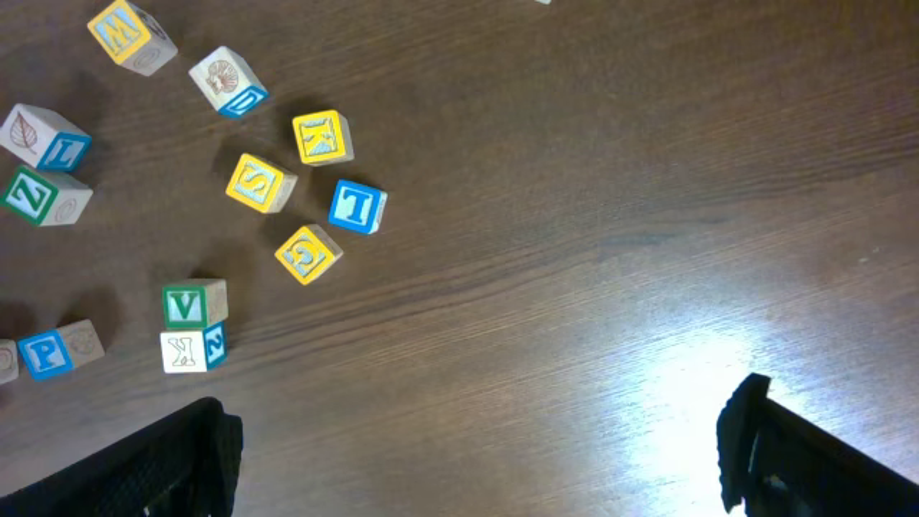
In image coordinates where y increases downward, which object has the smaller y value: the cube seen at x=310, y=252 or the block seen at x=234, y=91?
The block.
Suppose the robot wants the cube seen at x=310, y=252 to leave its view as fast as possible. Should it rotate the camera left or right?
Right.
